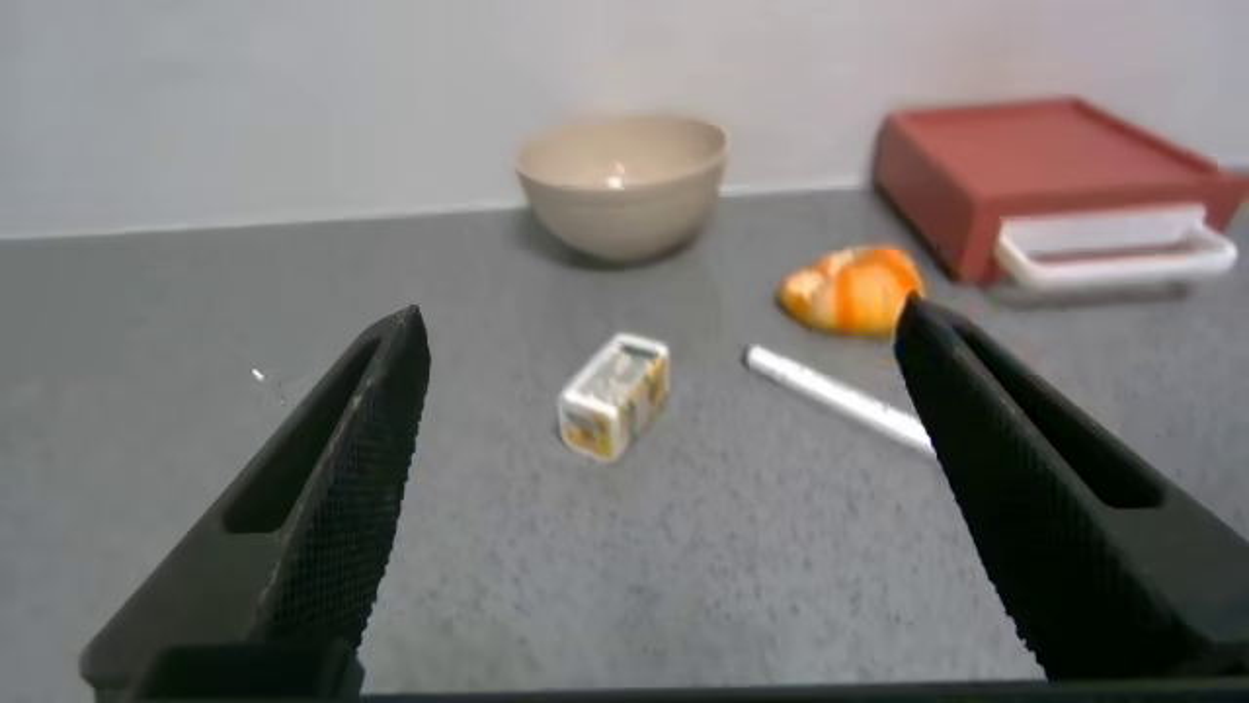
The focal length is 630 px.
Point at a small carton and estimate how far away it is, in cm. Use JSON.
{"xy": [615, 397], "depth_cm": 38.1}
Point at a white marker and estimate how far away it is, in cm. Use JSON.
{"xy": [840, 397], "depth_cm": 40.8}
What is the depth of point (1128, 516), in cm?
7.1
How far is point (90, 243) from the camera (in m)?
0.747
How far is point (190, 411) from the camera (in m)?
0.471
